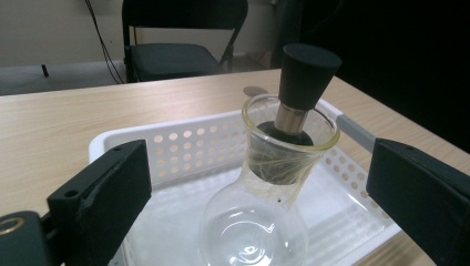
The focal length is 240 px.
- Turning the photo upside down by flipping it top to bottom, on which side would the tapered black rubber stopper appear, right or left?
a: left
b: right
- b: right
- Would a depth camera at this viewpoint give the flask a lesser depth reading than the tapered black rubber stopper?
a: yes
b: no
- b: no
